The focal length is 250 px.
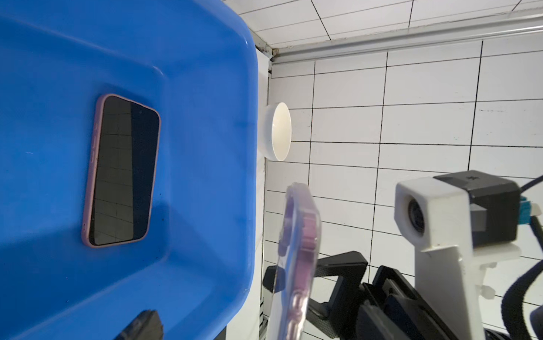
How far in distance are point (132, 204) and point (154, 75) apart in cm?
15.0

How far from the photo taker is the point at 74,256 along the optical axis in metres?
0.226

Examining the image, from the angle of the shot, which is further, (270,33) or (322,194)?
(322,194)

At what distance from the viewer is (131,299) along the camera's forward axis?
0.836ft

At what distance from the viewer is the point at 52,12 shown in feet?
0.584

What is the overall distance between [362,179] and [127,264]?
1.687 feet

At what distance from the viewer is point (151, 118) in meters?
0.296

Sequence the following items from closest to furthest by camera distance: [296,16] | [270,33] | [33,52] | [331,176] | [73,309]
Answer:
[33,52] < [73,309] < [296,16] < [270,33] < [331,176]

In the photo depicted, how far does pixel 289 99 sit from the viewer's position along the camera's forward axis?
66.5cm

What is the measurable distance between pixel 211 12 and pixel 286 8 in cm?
30.1

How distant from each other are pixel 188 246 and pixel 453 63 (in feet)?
1.971

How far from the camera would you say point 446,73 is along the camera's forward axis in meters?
0.547

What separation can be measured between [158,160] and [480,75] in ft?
2.010

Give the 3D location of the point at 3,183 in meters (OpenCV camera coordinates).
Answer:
(-0.211, 0.010, 0.177)

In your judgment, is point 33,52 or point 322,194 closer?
point 33,52

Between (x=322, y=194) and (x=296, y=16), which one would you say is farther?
(x=322, y=194)

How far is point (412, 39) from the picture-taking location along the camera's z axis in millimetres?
549

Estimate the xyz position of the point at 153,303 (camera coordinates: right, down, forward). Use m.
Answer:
(-0.128, 0.136, 0.256)

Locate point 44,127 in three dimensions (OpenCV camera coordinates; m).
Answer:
(-0.197, -0.035, 0.200)

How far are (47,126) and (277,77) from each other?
55.4cm

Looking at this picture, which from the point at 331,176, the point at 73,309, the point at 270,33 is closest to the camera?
the point at 73,309

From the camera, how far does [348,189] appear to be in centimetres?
62.5

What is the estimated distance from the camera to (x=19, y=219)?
7.33 inches
